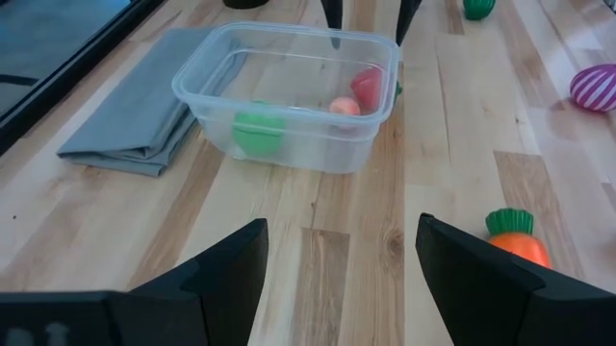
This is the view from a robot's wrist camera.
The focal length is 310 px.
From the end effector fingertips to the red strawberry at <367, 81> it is 9.3 inches.
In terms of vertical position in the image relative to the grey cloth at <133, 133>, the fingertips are further down.
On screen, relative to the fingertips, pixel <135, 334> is lower.
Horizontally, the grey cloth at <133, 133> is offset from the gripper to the left.
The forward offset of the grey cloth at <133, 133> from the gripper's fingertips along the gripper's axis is 7.9 inches.
